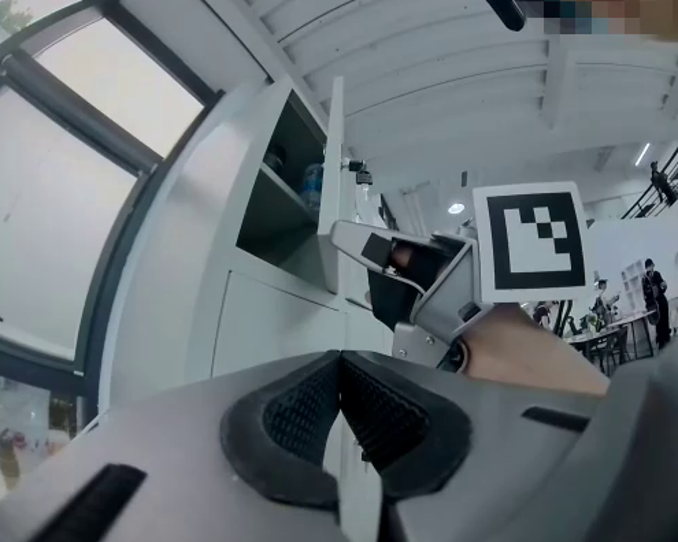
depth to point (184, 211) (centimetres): 29
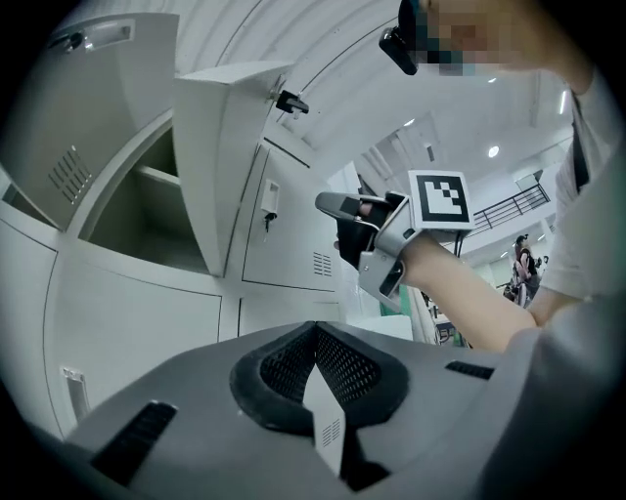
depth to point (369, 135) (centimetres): 107
